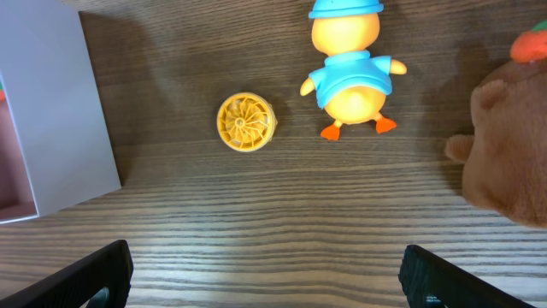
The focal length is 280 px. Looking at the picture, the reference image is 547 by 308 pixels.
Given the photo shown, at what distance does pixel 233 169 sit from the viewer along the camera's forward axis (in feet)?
0.90

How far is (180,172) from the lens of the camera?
285 millimetres

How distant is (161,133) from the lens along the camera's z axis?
283 mm

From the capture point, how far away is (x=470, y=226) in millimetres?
239

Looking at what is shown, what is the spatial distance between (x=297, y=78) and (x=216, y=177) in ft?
0.41

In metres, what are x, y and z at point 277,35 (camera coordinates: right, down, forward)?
(0.006, -0.106, 0.249)

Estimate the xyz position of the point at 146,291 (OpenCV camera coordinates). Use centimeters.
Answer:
(-14.1, 15.7, 31.2)

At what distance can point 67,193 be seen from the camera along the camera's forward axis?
9.50 inches

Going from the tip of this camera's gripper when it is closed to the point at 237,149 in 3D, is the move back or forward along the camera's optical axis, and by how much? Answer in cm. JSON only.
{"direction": "forward", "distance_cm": 15.0}

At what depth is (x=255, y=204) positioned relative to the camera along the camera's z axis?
274 mm

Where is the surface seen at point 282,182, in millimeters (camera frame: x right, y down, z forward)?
(11, 28, 266)

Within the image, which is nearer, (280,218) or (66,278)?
(66,278)

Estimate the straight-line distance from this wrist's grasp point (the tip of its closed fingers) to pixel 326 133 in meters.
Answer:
0.17

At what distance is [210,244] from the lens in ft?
0.95

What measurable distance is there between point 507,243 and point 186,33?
34.4 cm

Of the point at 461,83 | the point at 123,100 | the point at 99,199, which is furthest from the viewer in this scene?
the point at 99,199

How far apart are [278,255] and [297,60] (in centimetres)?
18.8

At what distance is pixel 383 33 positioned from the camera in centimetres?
23.3

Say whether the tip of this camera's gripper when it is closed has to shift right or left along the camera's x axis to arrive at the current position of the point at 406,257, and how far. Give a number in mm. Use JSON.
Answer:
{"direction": "right", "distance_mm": 46}

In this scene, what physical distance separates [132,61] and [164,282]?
239 mm

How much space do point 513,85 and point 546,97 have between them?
0.064 ft

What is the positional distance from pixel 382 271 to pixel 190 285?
0.654 feet

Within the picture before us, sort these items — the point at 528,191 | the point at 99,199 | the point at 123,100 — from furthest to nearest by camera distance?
the point at 99,199 → the point at 123,100 → the point at 528,191

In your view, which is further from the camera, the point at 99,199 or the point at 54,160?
the point at 99,199

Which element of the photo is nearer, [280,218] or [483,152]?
[483,152]

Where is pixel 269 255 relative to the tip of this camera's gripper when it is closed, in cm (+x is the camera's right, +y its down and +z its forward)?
(-0.1, 6.8, 18.3)

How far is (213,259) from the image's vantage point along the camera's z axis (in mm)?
290
